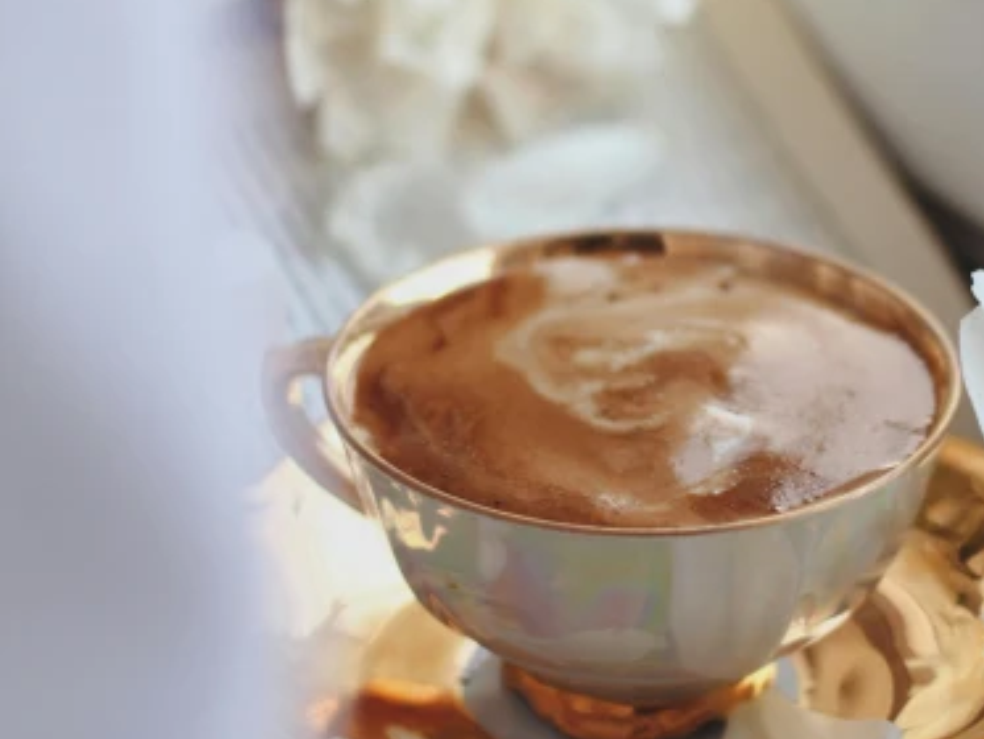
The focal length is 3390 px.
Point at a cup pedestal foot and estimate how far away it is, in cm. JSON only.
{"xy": [629, 716], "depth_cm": 55.7}
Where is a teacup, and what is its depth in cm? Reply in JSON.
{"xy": [618, 574], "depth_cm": 51.6}
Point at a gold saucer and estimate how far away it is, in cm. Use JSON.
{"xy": [829, 676], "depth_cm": 58.1}
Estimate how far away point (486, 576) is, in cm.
52.7
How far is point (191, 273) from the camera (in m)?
0.40
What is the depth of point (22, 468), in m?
0.39
